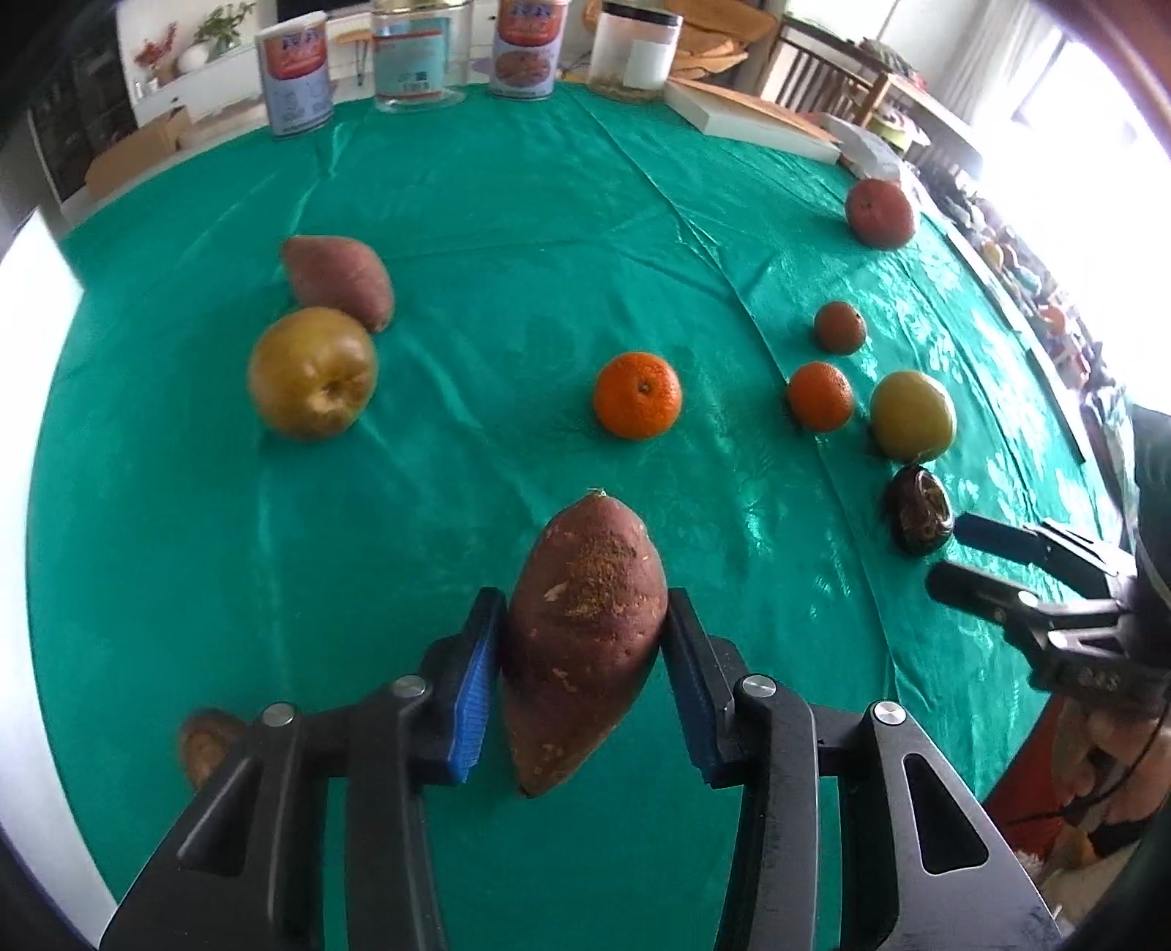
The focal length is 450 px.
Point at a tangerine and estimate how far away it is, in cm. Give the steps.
Pixel: (636, 391)
Opposite edges: (593, 395), (681, 395)
Span in the image = 681 - 593 = 88 px
Actual span ≈ 3.2 cm
Distance = focal length × actual span / span in the image = 450 × 3.2 / 88 = 16.4 cm
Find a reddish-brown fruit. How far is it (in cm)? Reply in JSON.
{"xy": [880, 213], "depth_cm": 25.5}
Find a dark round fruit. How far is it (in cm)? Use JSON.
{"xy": [921, 516], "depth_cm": 16.5}
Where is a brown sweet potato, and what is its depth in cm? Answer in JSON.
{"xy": [587, 609], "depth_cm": 9.7}
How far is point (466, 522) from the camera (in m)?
0.151
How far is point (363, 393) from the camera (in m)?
0.141
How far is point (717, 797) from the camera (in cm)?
12.5
